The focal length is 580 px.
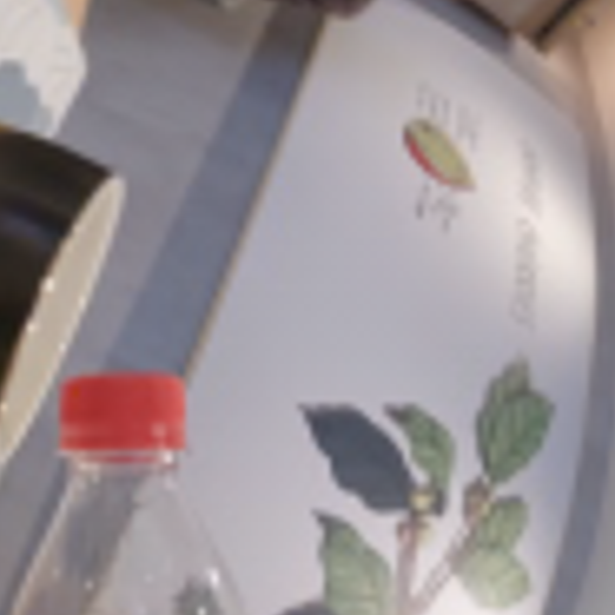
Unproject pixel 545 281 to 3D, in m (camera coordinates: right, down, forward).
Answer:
(0.821, -0.132, 1.852)

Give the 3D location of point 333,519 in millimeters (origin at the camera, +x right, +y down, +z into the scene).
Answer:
(73, 462, 1240)

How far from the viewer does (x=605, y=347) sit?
1913 millimetres

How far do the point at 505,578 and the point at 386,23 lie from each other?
195.1 cm

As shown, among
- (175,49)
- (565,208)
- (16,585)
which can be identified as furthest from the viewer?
(565,208)

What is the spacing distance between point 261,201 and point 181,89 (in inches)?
16.77

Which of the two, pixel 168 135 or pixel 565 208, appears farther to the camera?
pixel 565 208

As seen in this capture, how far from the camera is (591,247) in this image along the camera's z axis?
2.091m

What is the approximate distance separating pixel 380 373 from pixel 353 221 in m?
0.417

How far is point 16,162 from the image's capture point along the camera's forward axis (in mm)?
146

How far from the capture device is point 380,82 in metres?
1.877

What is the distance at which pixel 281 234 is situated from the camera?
1450 millimetres

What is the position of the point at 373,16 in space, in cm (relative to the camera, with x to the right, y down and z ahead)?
(34.3, -115.8, 206.7)

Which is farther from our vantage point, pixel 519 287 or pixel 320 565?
pixel 519 287

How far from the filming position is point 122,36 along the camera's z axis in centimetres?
156.6

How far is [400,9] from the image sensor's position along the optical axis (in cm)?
218.4

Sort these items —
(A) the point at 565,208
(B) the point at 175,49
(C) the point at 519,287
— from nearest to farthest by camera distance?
1. (B) the point at 175,49
2. (C) the point at 519,287
3. (A) the point at 565,208

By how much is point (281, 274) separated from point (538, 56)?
2.278 metres

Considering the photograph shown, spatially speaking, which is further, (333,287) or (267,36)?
(267,36)

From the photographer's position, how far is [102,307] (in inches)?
48.44

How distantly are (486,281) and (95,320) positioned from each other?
3.700 ft

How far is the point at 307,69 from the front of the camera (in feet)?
5.786

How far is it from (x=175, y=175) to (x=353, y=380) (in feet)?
2.189
